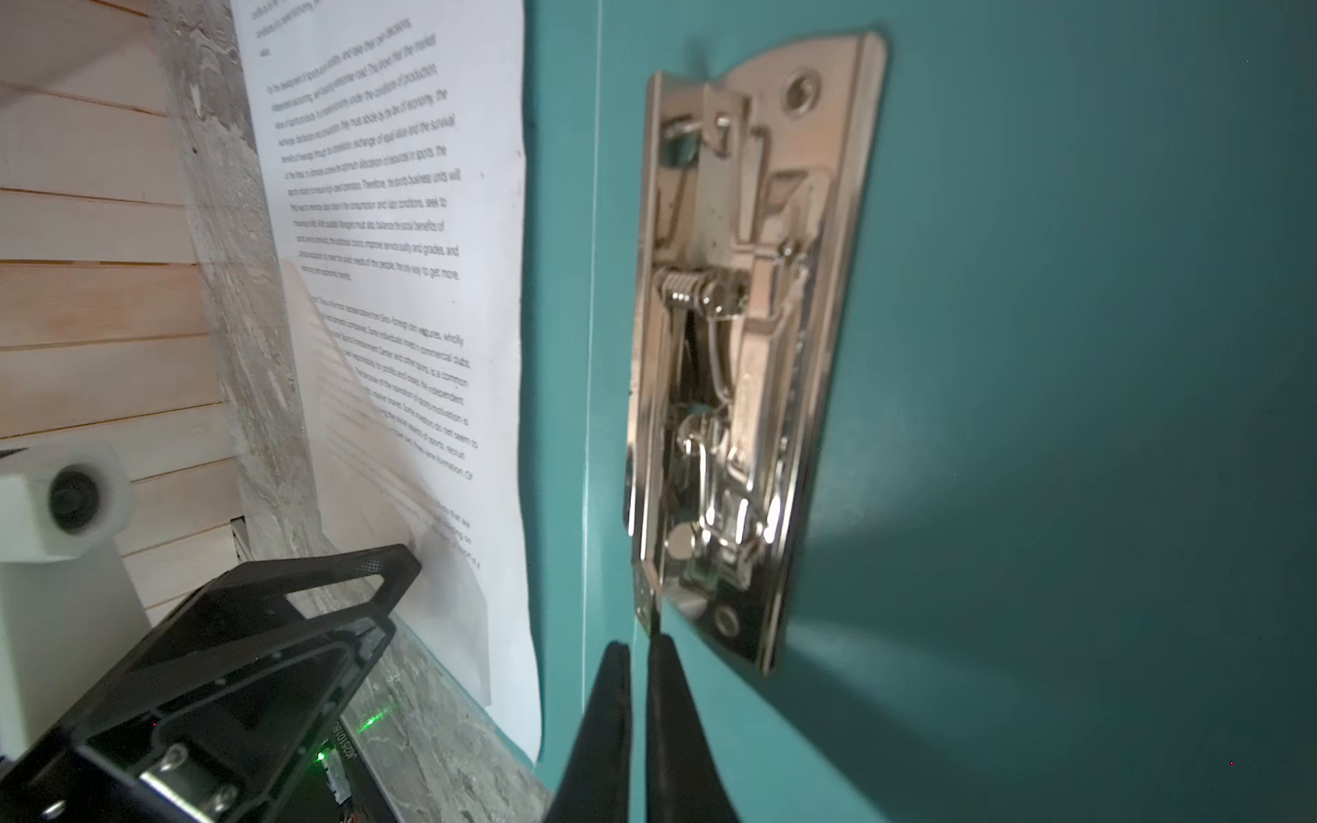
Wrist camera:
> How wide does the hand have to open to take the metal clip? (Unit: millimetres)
33mm.
